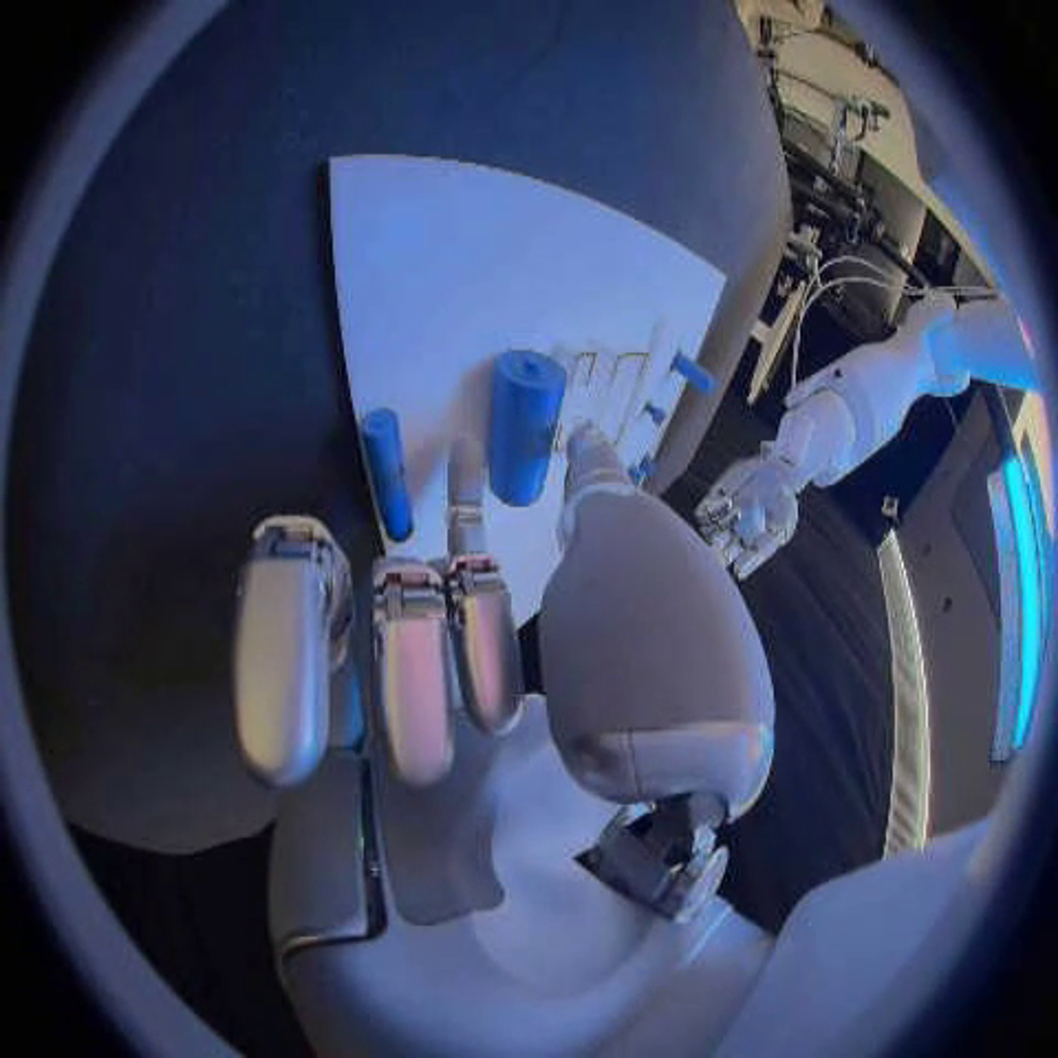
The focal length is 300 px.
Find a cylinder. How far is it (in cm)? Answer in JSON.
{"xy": [527, 426], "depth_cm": 12.6}
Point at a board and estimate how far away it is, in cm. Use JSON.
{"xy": [486, 289], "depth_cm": 10.6}
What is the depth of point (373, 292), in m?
0.08
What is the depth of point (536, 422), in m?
0.12
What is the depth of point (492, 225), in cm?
9.0
